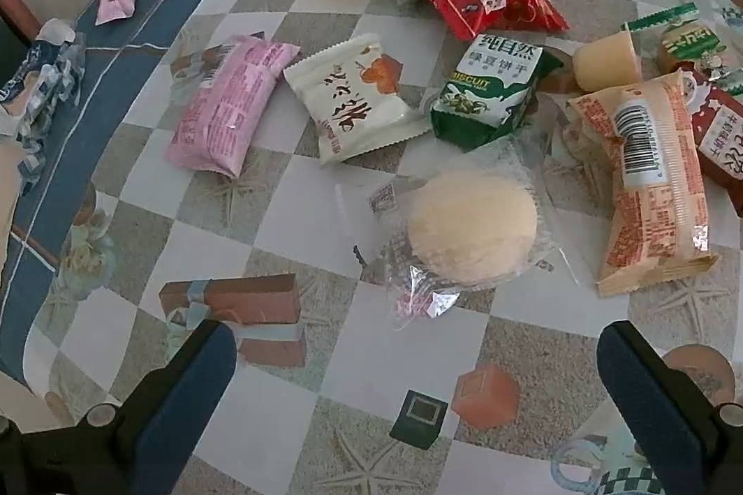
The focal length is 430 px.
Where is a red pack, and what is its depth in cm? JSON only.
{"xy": [486, 1], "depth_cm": 26.1}
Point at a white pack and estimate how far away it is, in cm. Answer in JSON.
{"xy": [357, 99], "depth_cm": 26.3}
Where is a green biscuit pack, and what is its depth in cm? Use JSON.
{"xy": [489, 99], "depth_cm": 23.8}
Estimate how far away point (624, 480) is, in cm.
16.7
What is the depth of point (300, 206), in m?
0.261
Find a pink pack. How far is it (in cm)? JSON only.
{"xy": [227, 113], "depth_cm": 25.9}
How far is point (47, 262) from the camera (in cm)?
27.1
